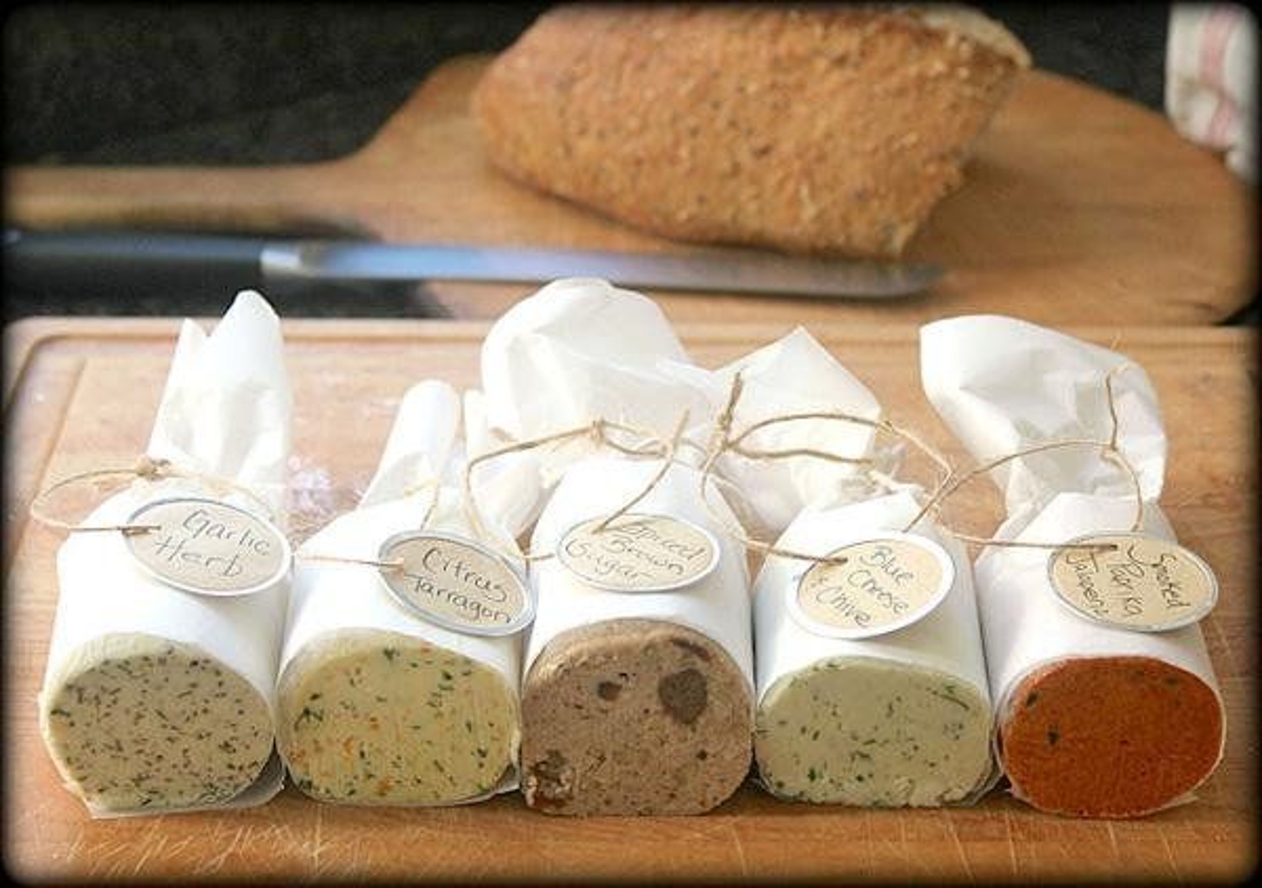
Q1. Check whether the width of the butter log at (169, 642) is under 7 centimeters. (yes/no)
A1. Yes

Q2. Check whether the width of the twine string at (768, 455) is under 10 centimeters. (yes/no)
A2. Yes

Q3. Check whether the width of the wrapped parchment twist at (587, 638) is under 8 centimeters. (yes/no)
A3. Yes

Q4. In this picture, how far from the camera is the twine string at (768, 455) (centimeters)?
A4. 65.9 centimeters

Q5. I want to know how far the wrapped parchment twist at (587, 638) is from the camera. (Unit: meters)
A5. 0.614 meters

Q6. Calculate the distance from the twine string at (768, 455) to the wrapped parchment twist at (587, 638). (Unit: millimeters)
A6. 72 millimeters

